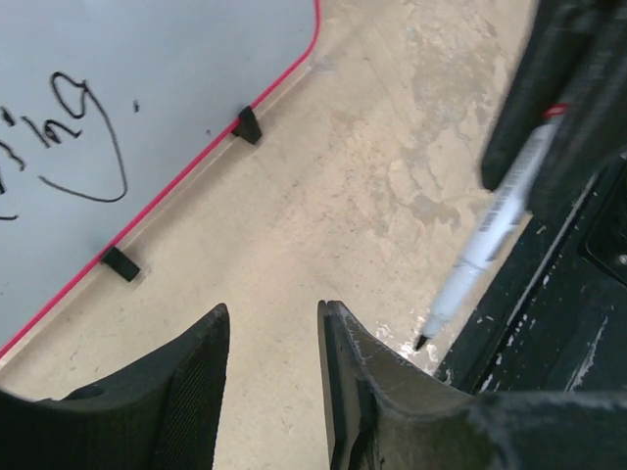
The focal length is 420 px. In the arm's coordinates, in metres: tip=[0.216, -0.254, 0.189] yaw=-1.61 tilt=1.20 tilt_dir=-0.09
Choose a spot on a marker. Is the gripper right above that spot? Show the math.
Marker: pixel (506, 212)
Going straight down, the gripper lands at: (255, 351)
Error right in the image ≈ 0.061 m
Error up in the image ≈ 0.021 m
Image right, in the arm's axes = (cos(yaw), sin(yaw)) = (cos(-1.61), sin(-1.61)) = (-0.039, -0.999)
Image up, in the arm's axes = (-sin(yaw), cos(yaw)) = (0.999, -0.039)
Move = error right * image right + error up * image up = 0.061 * (-0.039, -0.999) + 0.021 * (0.999, -0.039) = (0.019, -0.062) m
New position = tip + move = (0.216, -0.254) + (0.019, -0.062) = (0.235, -0.316) m
Distance to move = sqrt(0.019^2 + (-0.062)^2) = 0.065 m
Lined up (within 0.02 m)? 0.065 >= 0.02, so no
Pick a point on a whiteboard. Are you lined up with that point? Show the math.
Whiteboard: pixel (59, 102)
Going straight down, the gripper lands at: (255, 351)
Error right in the image ≈ -0.111 m
Error up in the image ≈ 0.110 m
Image right, in the arm's axes = (cos(yaw), sin(yaw)) = (cos(-1.61), sin(-1.61)) = (-0.039, -0.999)
Image up, in the arm's axes = (-sin(yaw), cos(yaw)) = (0.999, -0.039)
Move = error right * image right + error up * image up = -0.111 * (-0.039, -0.999) + 0.110 * (0.999, -0.039) = (0.114, 0.107) m
New position = tip + move = (0.216, -0.254) + (0.114, 0.107) = (0.330, -0.147) m
Distance to move = sqrt(0.114^2 + 0.107^2) = 0.156 m
Lined up (within 0.02 m)? 0.156 >= 0.02, so no
